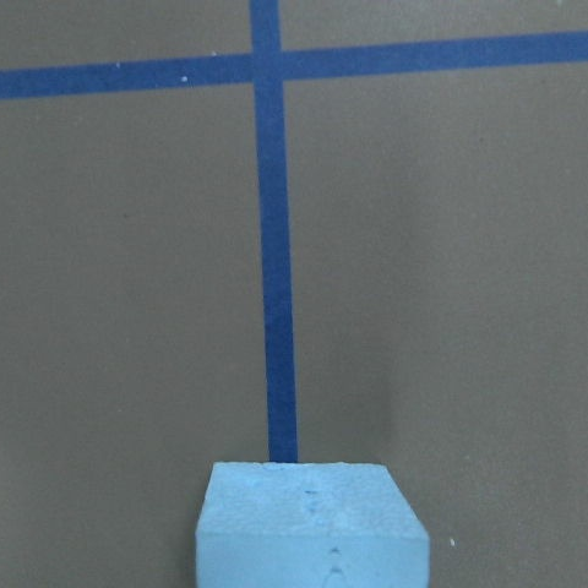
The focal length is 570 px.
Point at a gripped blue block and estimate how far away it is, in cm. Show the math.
Pixel: (281, 526)
Opposite edges: (197, 525), (420, 525)
Apparent size = 420 − 197 = 223 px
Physical size ≈ 5.7 cm
Distance = focal length × physical size / apparent size = 570 × 5.7 / 223 = 14.6 cm
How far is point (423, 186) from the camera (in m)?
0.193
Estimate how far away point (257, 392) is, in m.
0.196
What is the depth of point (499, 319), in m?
0.192
